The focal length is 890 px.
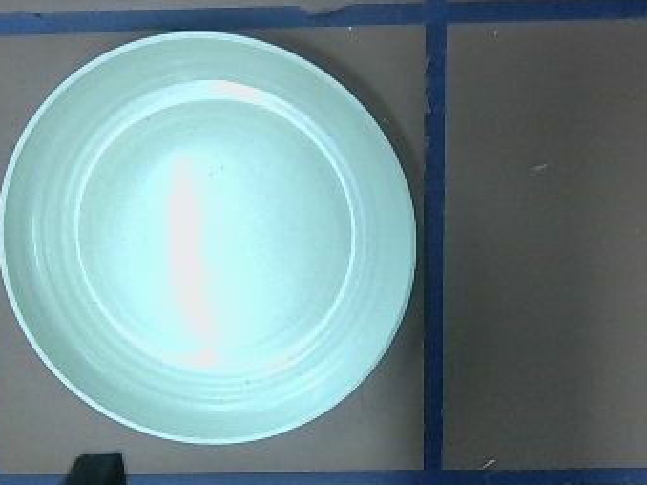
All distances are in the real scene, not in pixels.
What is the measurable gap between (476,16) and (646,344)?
18.5 cm

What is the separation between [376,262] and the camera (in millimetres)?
430

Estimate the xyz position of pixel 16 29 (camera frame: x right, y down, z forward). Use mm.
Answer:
(-146, -101, 427)

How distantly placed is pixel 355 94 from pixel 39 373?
218mm

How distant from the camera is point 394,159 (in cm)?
41.1

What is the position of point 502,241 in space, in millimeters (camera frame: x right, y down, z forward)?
(89, 0, 440)

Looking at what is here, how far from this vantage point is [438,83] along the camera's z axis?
42.5 cm

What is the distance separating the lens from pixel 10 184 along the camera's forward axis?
415mm

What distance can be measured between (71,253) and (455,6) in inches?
8.60

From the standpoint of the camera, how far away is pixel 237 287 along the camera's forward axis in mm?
443

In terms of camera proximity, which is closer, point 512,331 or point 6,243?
point 6,243

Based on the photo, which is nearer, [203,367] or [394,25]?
[394,25]

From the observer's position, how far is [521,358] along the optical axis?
1.487ft

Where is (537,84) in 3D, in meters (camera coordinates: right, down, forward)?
(0.101, -0.075, 0.423)

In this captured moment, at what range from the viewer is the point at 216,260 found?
441mm

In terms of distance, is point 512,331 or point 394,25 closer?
point 394,25

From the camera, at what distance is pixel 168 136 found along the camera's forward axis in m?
0.427

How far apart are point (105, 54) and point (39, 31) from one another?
0.157 feet

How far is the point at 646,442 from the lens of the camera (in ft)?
1.513

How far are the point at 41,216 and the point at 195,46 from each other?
11.1cm

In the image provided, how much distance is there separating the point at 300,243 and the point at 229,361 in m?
0.071
